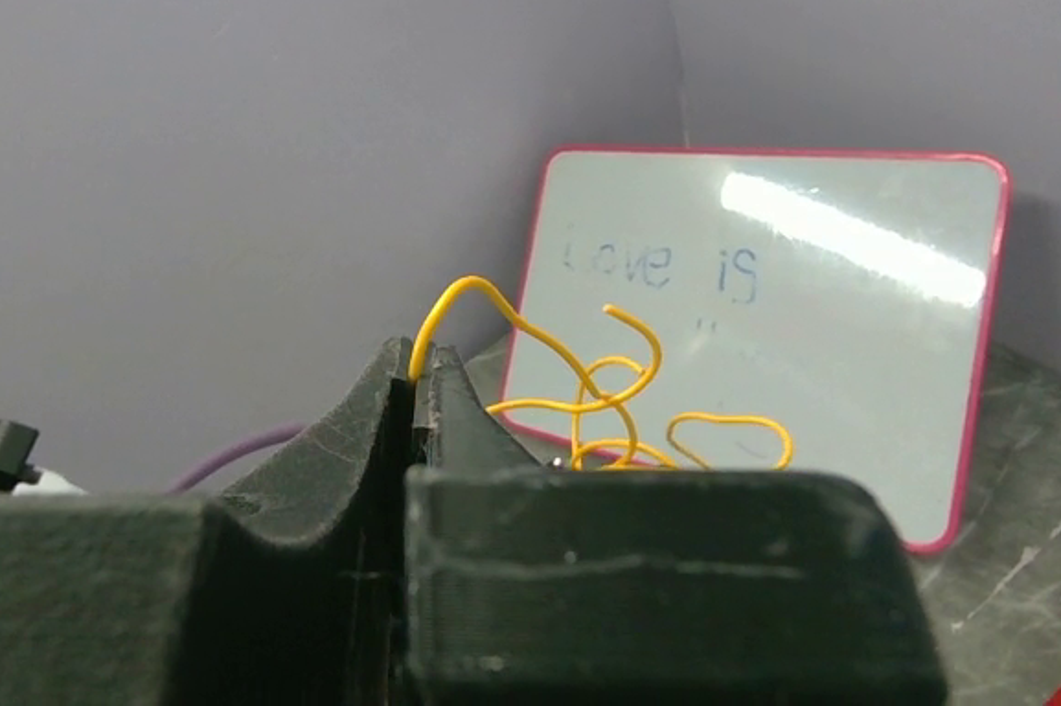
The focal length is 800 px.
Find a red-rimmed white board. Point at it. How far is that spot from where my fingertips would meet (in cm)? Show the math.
Where the fingertips would meet: pixel (422, 361), depth ≈ 14.9 cm
Red-rimmed white board: pixel (798, 263), depth ≈ 66.8 cm
Forward = object depth - fingertip depth = 66.8 - 14.9 = 51.9 cm
Right of the fingertips ≈ 29.6 cm
Down from the fingertips ≈ -1.6 cm
Straight-line distance = √(forward² + right² + down²) = √(51.9² + 29.6² + (-1.6)²) = 59.8 cm
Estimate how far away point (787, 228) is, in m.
0.678
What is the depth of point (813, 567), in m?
0.032
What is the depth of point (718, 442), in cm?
68.6
